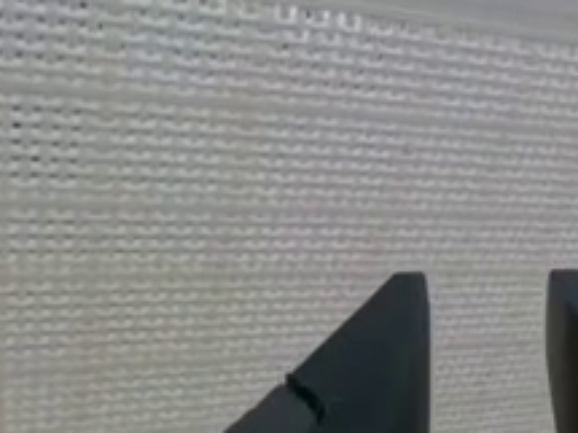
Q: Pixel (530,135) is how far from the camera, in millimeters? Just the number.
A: 217
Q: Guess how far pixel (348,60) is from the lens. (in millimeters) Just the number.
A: 190
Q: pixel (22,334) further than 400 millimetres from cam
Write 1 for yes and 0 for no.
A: 0
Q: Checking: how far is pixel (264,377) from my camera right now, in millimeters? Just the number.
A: 238
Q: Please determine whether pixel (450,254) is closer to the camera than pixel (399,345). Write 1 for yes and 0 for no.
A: 0
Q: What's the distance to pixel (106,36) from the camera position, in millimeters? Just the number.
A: 173
